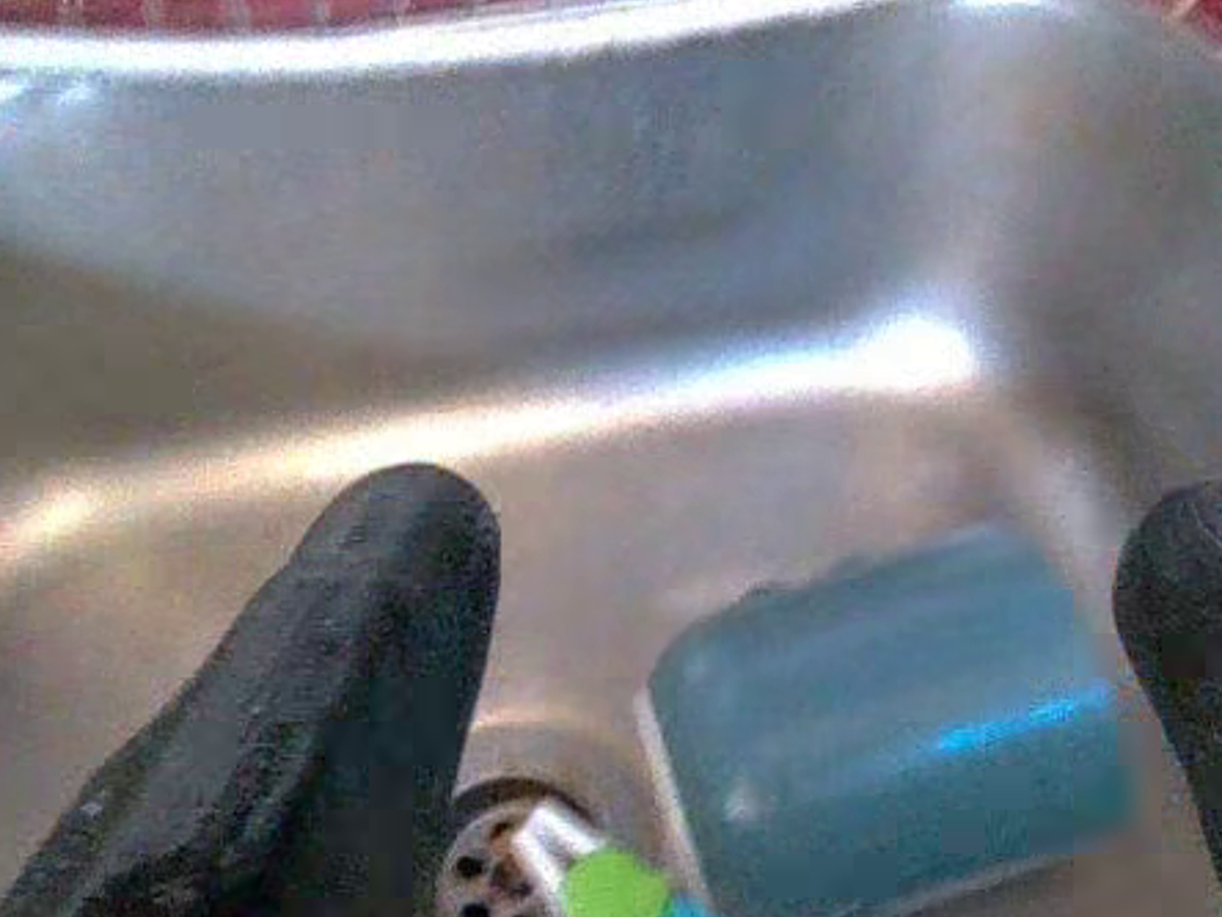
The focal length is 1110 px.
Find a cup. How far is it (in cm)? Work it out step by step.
Position in the image: (901, 717)
Endpoints: (679, 807), (1097, 661)
Span in the image = sqrt((1097 - 679)^2 + (807 - 661)^2) = 443 px
Physical span: about 9.1 cm
Depth = focal length * physical span / span in the image = 1110 * 9.1 / 443 = 22.8 cm
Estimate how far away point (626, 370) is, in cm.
34.2
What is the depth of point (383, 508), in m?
0.089
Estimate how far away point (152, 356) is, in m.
0.307
